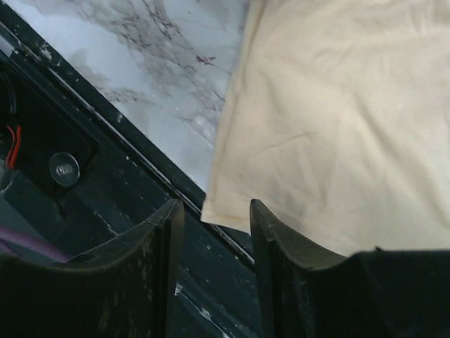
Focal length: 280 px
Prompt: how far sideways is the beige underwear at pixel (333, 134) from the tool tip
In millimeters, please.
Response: 81mm right

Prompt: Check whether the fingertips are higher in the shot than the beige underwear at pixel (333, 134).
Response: no

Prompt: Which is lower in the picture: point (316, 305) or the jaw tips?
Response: point (316, 305)

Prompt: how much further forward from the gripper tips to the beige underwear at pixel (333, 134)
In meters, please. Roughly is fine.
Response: 0.06m

